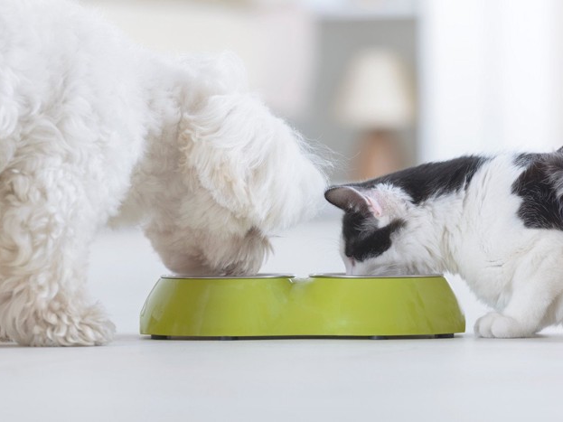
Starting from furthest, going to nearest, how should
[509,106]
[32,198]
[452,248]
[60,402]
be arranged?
[509,106] → [452,248] → [32,198] → [60,402]

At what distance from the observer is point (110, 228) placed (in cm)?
390

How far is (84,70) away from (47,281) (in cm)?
42

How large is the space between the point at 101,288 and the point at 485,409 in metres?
6.64

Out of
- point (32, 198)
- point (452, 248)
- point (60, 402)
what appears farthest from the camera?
point (452, 248)

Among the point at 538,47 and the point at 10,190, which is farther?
the point at 538,47

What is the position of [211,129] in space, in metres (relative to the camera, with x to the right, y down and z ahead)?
(-0.15, -0.17, 3.73)

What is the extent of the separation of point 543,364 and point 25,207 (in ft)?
3.38

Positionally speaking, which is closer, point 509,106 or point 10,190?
point 10,190

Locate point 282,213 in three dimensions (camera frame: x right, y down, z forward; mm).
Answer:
(2, 6, 3800)

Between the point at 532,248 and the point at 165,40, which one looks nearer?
the point at 532,248

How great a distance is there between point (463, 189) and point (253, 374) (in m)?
1.64

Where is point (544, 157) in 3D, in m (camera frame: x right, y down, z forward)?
(0.59, -0.12, 3.94)

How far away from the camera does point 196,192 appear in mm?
3814

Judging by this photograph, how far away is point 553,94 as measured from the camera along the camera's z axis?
40.7 feet

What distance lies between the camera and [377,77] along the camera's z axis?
13.3m

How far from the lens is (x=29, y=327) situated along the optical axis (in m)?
3.41

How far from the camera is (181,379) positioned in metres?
2.52

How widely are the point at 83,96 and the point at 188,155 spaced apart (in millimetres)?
454

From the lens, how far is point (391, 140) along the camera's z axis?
13482mm

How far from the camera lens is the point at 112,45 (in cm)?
361

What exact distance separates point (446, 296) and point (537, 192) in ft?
0.99

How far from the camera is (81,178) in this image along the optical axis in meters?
3.33
